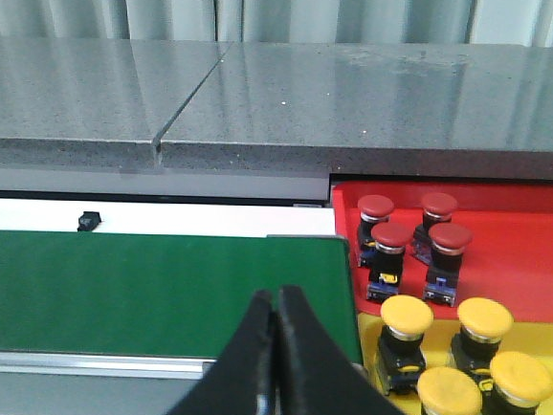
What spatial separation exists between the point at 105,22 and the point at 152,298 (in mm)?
991

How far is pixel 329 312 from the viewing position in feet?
1.209

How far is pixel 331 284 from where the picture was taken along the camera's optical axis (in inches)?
15.60

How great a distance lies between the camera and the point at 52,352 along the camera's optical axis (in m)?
0.337

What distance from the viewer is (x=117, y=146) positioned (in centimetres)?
59.9

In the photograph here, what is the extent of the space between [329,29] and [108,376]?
1.010 metres

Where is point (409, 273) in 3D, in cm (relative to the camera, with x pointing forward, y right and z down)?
(51.2, 14.4, 7.0)

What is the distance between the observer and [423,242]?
0.515 meters

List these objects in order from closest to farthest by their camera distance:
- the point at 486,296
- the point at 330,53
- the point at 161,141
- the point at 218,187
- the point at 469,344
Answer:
the point at 469,344 < the point at 486,296 < the point at 161,141 < the point at 218,187 < the point at 330,53

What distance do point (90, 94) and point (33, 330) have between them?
507 millimetres

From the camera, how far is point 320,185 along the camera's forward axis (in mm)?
630

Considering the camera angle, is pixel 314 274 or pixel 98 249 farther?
pixel 98 249

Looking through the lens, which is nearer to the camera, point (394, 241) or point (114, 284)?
point (114, 284)

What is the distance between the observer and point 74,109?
2.288 feet

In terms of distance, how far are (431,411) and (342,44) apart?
0.931m

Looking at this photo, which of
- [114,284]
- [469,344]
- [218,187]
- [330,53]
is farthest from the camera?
[330,53]

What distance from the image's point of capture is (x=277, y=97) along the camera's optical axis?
2.456 ft

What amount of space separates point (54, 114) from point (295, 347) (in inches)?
27.29

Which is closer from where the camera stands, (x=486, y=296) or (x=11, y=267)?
(x=11, y=267)

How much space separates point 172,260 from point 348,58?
686mm

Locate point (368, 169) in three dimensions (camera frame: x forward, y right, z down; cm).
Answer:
(59.4, 11.6, -4.8)

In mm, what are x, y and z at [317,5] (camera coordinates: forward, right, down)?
(1120, 97, -483)

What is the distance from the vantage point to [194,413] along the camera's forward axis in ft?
0.218
